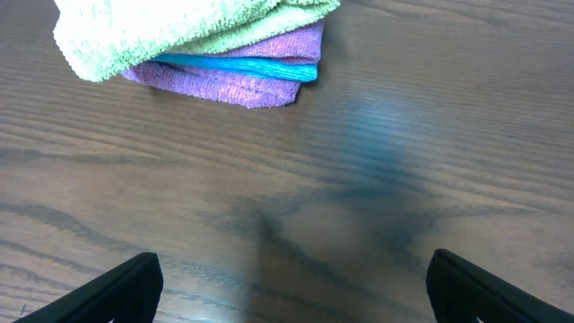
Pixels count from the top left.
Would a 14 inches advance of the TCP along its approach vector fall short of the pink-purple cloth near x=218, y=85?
No.
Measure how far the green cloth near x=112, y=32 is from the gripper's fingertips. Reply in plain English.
Estimated at 6.3 inches.
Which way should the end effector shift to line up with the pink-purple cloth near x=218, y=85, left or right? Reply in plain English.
The answer is left.
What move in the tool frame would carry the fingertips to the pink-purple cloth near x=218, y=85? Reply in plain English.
It's 2.2 inches to the left, 1.0 inches up and 6.6 inches forward in the gripper's frame.
